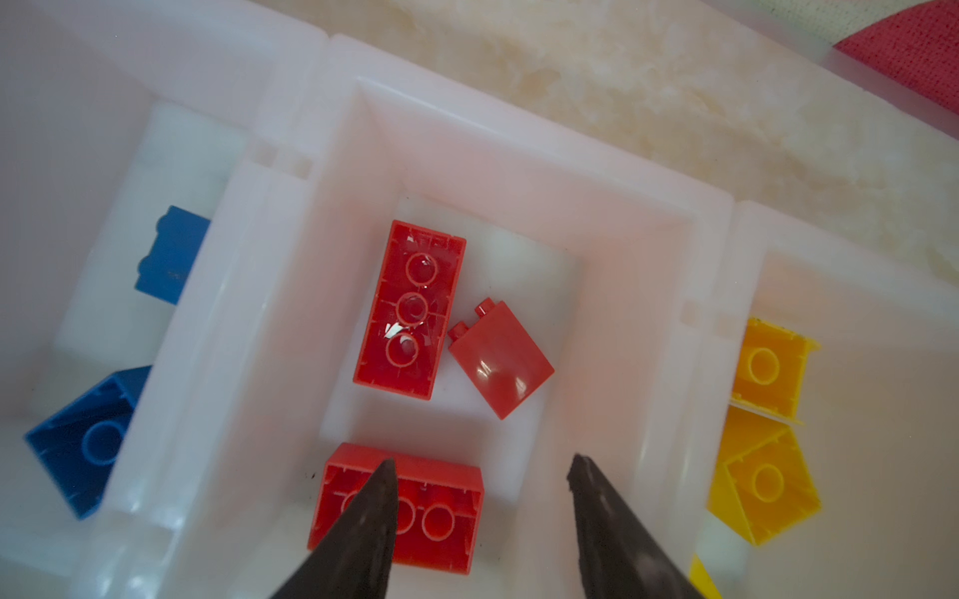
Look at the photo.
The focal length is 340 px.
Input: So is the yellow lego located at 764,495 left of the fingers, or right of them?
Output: right
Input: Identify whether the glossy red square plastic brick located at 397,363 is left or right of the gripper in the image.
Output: left
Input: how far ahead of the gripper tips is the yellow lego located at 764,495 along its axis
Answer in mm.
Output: 19 mm
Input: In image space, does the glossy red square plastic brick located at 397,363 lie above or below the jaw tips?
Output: above
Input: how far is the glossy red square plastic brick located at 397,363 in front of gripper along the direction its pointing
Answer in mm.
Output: 48 mm
